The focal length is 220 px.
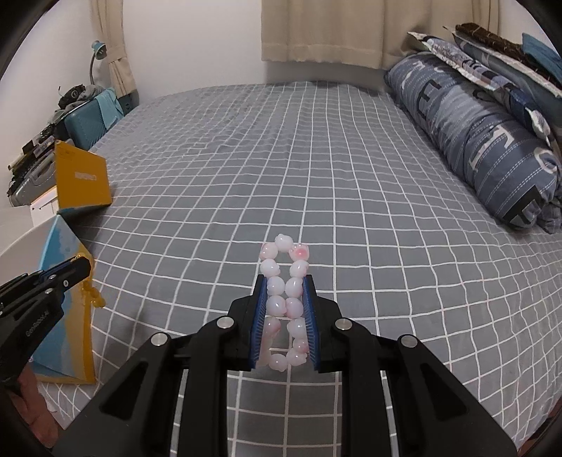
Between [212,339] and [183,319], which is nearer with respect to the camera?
[212,339]

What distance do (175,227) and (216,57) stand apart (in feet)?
3.24

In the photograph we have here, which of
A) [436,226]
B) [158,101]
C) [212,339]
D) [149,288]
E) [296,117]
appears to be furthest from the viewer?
[158,101]

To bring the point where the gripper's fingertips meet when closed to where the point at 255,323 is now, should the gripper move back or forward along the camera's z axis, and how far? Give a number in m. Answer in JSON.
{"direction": "back", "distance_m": 0.053}

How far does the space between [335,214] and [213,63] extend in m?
1.05

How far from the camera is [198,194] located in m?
0.40

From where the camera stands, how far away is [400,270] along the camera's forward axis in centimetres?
26.4

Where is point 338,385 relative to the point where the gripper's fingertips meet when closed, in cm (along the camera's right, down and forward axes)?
(5.1, 12.3, 4.5)

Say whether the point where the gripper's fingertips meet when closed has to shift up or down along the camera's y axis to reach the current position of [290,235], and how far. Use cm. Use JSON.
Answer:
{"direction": "up", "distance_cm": 2.8}

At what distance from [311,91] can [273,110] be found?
0.24 m

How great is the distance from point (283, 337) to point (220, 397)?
0.18 meters

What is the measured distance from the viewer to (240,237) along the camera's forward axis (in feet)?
1.03

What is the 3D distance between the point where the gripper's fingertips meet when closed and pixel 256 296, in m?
0.04

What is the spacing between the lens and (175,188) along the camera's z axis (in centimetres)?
41.5

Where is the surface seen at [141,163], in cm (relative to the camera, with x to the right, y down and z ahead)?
(-43.6, -19.7, 52.3)

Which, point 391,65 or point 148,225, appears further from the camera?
point 391,65

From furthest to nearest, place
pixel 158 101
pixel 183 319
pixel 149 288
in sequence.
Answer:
pixel 158 101 → pixel 149 288 → pixel 183 319

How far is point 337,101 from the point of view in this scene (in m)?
0.74

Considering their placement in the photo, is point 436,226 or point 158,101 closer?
point 436,226

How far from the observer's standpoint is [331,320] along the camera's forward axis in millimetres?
77

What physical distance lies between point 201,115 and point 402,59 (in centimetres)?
92.8

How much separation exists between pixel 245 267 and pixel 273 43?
36.27 inches

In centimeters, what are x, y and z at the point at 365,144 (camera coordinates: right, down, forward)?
(22.2, -23.7, 55.0)

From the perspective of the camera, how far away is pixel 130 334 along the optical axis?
0.653ft

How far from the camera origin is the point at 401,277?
0.842 feet

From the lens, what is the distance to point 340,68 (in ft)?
2.65

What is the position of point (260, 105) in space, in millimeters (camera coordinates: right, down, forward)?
(-105, -487, 755)
